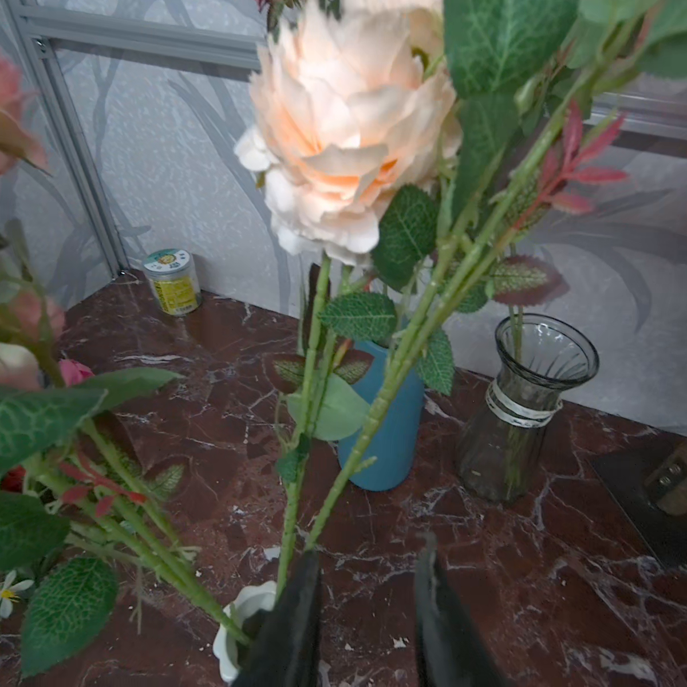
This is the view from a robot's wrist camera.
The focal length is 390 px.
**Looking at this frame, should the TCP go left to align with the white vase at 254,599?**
yes

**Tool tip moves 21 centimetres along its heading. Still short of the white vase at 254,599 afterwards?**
no

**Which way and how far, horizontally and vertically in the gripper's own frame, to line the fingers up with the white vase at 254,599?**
7.2 centimetres to the left; 15.5 centimetres down

